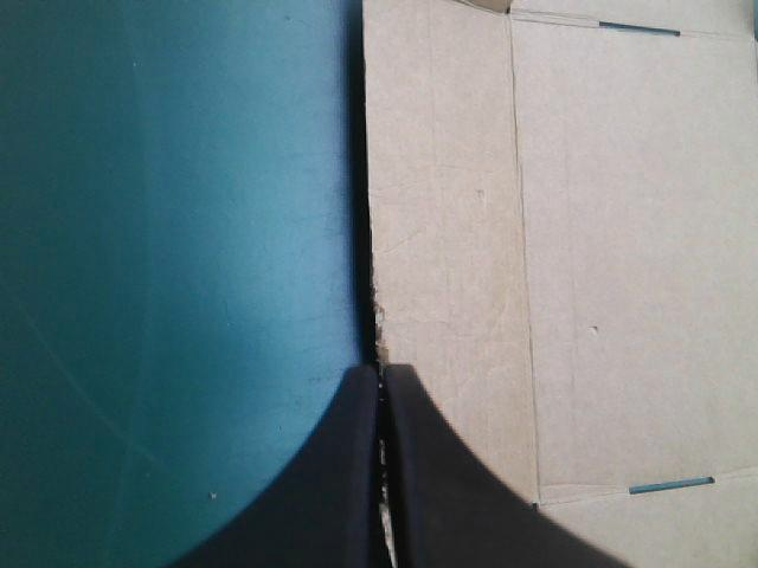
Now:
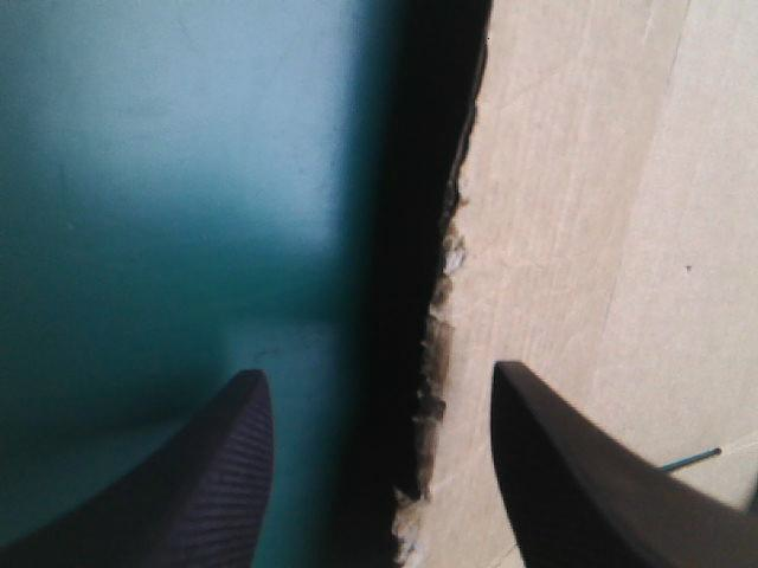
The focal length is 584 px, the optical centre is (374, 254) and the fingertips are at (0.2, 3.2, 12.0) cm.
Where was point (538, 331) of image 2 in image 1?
[453, 355]
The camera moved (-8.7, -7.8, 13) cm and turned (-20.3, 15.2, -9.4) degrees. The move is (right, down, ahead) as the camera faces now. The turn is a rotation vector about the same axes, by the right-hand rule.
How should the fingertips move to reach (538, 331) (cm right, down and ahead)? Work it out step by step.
Match in image 1: (453, 355)
Lens distortion: small
Corrected for the turn = (453, 355) rotated by (20.3, -15.2, 9.4) degrees = (296, 144)
Disparity in x = 296 − 538 = -242 px
Pixels from centre = 296 − 374 = -78 px
Depth = (focal length × move right − pixels from centre × move ahead) ÷ disparity = (584 × (-8.7) − (-78) × 13) ÷ (-242) = (-5080.8 − (-1014)) ÷ (-242) = -4066.8 ÷ (-242) = 16.8 cm
Right of the camera = (x − centre x) × depth ÷ focal length = (538 − 374) × 16.8 ÷ 584 = 4.7 cm
Down from the camera = (y − centre y) × depth ÷ focal length = (331 − 254) × 16.8 ÷ 584 = 2.2 cm
From the fingertips = (right, down, depth) − fingertips = (4.7, 2.2, 16.8) − (0.2, 3.2, 12.0) = (4.5, -1.0, 4.8) cm
If I closed now, would that point be between the fingertips? no
